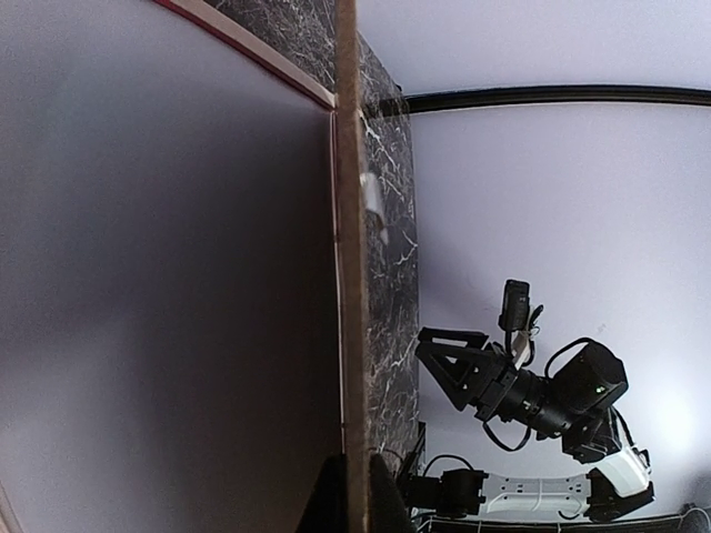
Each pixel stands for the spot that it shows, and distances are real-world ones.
Operator: Please estimate how far the spot at column 502, row 197 lies from the spot at column 133, row 373.
Robot: about 76.0 centimetres
Operator: What's the camera's distance to the spot at column 552, row 78?
Robot: about 63.7 centimetres
Operator: Please report the distance between the lens and the spot at column 502, row 197.
Robot: about 74.9 centimetres
